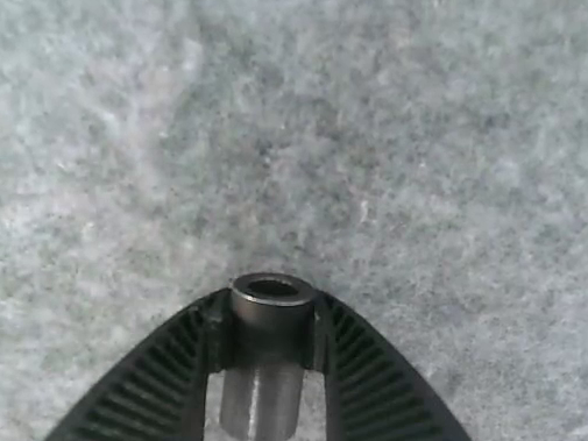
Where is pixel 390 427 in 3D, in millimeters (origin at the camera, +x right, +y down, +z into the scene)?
(16, 34, 86)

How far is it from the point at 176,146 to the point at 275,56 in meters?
0.029

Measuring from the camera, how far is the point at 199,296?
12.4 cm

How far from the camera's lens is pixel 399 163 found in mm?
116

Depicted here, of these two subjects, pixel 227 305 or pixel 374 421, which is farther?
pixel 227 305

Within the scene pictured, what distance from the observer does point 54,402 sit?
0.434 ft

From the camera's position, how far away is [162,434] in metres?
0.085

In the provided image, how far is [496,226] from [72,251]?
0.321ft

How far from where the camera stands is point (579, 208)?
11.8cm

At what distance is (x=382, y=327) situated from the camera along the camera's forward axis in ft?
0.415

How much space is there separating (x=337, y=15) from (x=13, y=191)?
0.267ft

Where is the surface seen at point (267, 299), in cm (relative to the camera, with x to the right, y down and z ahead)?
(-0.6, 1.6, 10.9)

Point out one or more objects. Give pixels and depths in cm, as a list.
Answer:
- sleeve [262, 390]: 11.4 cm

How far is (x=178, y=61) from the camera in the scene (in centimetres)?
11.1

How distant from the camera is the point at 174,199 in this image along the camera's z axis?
0.390 ft

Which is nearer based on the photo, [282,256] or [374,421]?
[374,421]

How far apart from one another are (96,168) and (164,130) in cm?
1.8

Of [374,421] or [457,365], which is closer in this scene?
[374,421]
